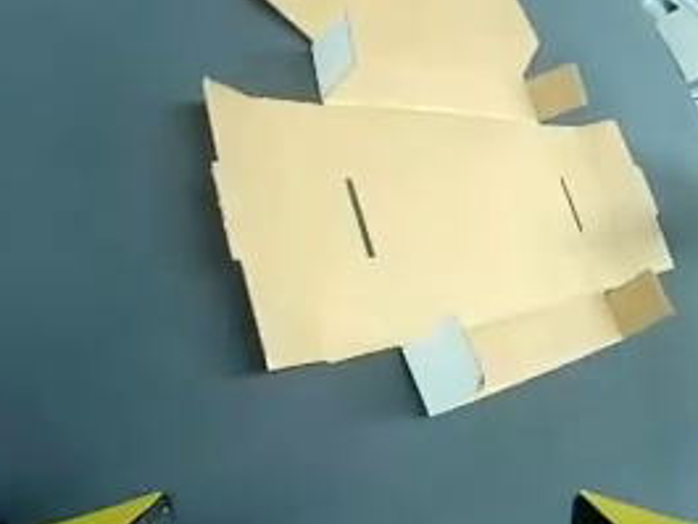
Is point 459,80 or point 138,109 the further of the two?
point 459,80

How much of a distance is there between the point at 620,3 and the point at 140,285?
733mm

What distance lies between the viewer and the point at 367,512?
0.770 feet

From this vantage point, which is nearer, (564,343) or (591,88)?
(564,343)

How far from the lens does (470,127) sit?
361 mm

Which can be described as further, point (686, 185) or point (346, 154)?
point (686, 185)

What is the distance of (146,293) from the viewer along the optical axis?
22.0 cm

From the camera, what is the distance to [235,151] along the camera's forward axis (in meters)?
0.264

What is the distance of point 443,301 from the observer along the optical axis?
29.9cm

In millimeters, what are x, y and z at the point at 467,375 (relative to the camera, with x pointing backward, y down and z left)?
(-287, 60, -63)

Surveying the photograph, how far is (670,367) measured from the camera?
0.405 meters

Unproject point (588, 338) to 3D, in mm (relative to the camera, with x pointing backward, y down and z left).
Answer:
(-355, 51, -165)

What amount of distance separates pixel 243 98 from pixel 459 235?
0.145 meters

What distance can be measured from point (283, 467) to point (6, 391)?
0.119m

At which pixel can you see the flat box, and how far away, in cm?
(412, 188), 31.5 cm

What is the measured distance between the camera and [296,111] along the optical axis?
292 millimetres

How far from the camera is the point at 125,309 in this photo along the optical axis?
0.214m

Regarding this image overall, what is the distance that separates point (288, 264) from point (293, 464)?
9.1 cm
